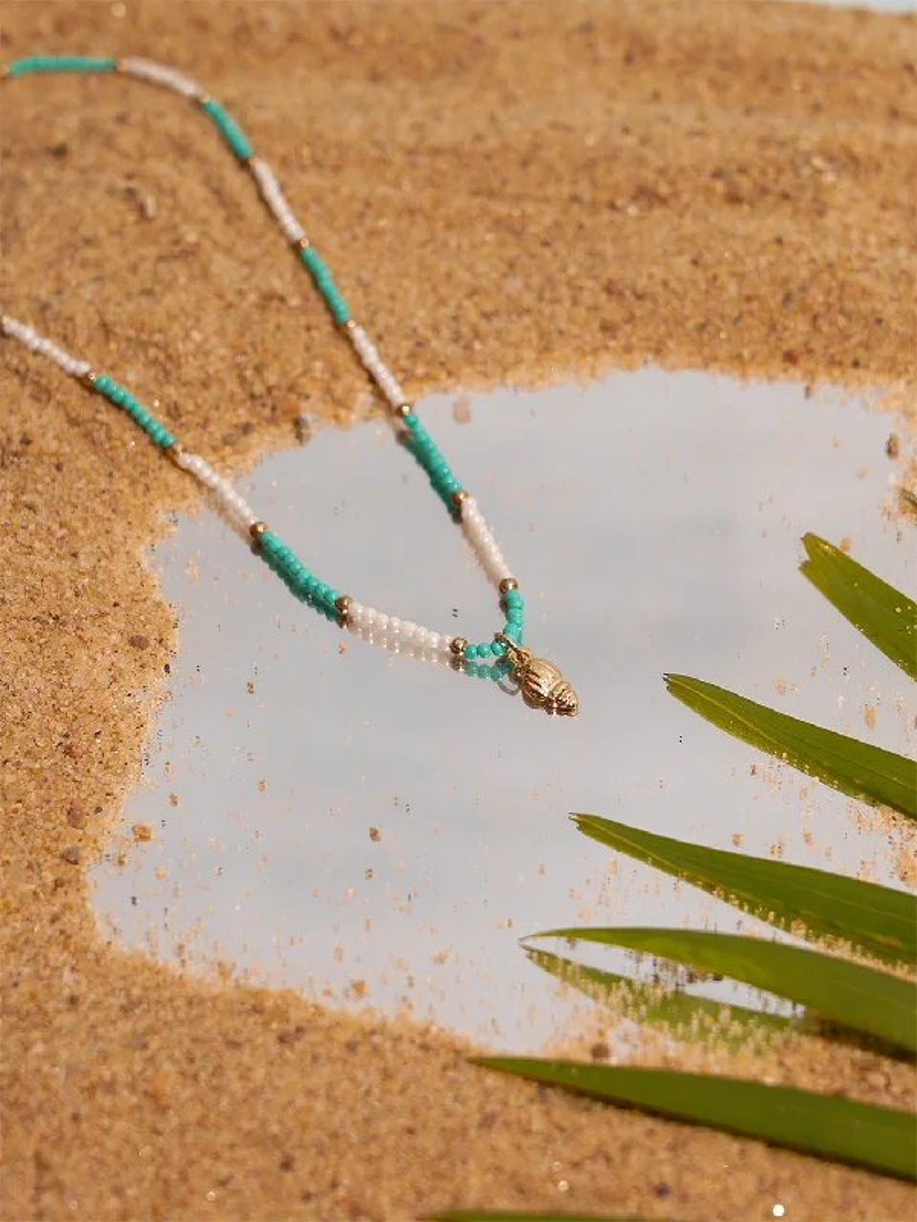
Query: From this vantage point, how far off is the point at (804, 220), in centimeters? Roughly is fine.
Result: 31 centimeters
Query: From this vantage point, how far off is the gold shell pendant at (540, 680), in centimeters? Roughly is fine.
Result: 26 centimeters
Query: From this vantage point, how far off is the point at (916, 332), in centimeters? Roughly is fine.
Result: 30 centimeters
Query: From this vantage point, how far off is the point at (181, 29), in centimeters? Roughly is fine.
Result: 35 centimeters
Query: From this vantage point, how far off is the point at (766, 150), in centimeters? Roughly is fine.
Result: 32 centimeters
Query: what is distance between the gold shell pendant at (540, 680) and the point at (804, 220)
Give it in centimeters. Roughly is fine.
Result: 10 centimeters
